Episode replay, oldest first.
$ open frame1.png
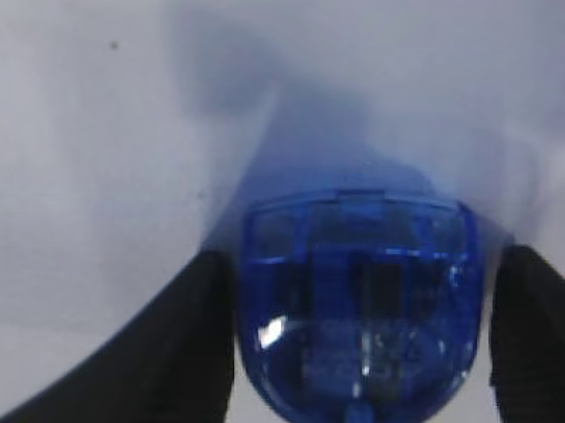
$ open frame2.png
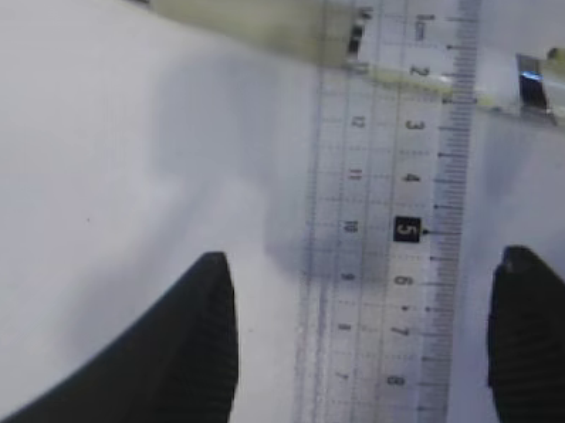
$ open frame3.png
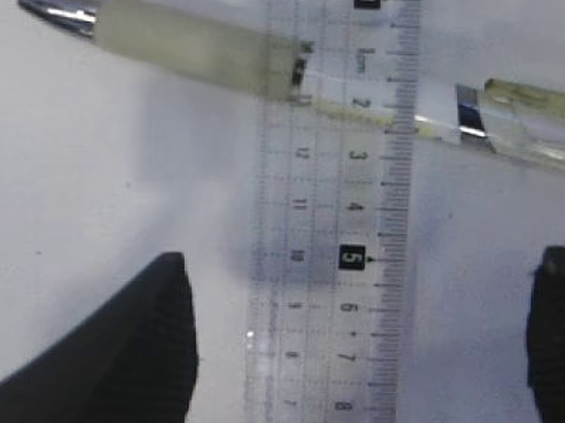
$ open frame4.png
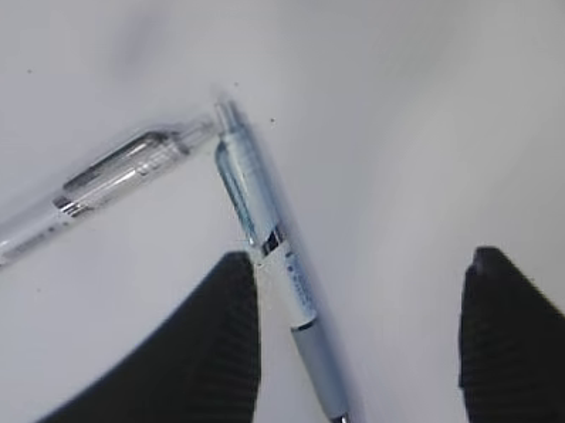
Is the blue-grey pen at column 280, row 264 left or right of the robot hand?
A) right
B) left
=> B
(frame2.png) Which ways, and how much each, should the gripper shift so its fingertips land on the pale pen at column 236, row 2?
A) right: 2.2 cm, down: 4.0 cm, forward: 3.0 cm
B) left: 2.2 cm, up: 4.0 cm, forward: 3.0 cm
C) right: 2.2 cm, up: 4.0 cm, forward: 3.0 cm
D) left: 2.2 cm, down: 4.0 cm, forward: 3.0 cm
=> B
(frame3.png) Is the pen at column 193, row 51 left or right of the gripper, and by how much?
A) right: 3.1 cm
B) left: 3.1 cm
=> B
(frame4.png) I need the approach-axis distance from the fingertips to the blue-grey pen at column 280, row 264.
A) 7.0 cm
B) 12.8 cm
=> B
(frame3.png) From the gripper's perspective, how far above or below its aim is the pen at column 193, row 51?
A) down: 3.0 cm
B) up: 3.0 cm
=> B
